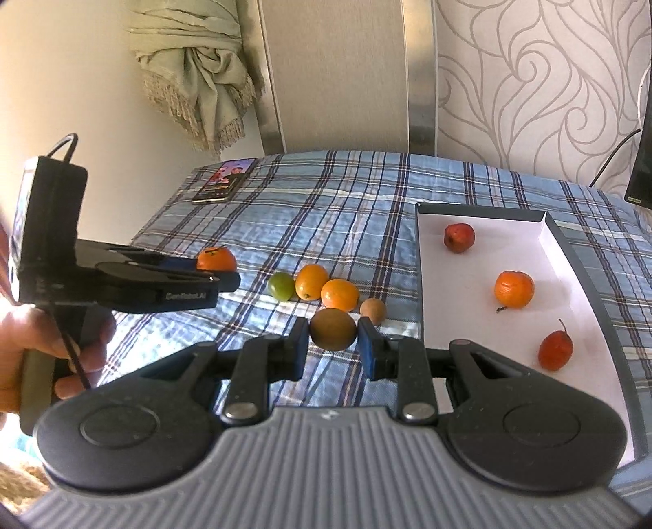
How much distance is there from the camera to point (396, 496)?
3.4 cm

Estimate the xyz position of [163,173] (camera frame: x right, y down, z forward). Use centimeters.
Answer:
(-37.3, -17.1, 59.0)

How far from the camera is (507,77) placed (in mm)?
447

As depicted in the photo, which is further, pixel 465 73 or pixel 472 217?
pixel 465 73

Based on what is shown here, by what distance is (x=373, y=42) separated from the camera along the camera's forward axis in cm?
46.2

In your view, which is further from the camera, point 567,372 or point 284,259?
point 284,259

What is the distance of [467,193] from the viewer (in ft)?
1.376

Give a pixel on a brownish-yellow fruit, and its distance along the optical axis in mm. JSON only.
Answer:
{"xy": [332, 328], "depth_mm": 133}

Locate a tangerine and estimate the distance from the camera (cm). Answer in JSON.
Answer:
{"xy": [513, 289], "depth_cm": 23.1}

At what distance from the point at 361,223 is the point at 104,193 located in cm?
50.8

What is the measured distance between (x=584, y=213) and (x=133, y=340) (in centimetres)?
63.3

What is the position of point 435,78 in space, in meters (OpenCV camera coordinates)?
(0.188, -0.310, 0.459)

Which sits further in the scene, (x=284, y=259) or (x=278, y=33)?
(x=278, y=33)

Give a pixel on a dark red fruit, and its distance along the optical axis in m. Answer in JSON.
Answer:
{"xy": [459, 237], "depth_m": 0.304}

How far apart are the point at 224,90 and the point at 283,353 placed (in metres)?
0.617

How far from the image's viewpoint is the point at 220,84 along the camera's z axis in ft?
1.741

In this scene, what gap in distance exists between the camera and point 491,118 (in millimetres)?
515

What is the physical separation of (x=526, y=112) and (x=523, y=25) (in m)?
0.186

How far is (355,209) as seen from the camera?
0.414 metres

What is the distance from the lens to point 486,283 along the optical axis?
0.908ft

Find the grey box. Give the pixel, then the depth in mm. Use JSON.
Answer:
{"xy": [571, 252], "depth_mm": 244}
